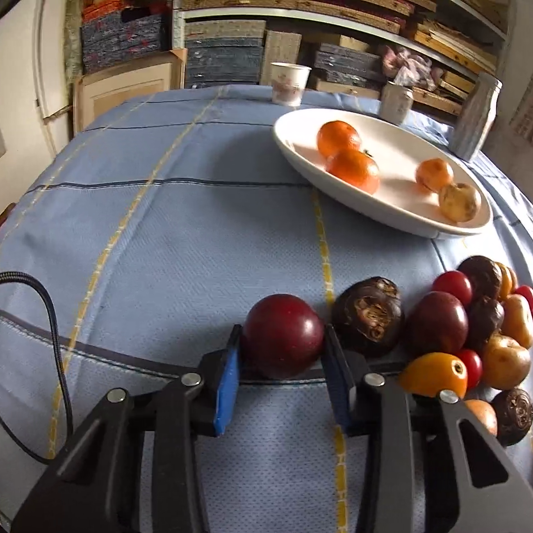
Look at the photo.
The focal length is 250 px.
If this image were split down the middle into two tiles, which tile would lack the tan-brown round fruit at (461, 201), right or left?
Left
If you spun the picture half a turn, which of the dark red plum or the smaller mandarin at (434, 174) would sit higher in the frame?
The dark red plum
From this camera angle, which side of the dark red plum should you search to find the smaller mandarin at (434, 174): right or left?
Right
Looking at a see-through print of this image from the printed side, is the brown wrinkled fruit at (367, 316) to the left or right of the dark red plum?
Right
A card covers exactly one half of the image, right or left. Which half must it be if the tan-brown round fruit at (461, 201) is hidden?
Right
